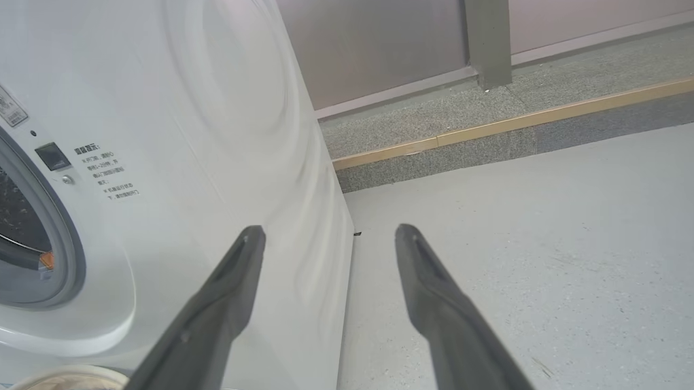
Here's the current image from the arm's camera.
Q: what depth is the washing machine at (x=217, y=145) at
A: About 0.321m.
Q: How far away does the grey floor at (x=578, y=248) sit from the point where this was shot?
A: About 0.615m.
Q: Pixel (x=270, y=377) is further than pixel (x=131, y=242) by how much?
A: About 0.108m.
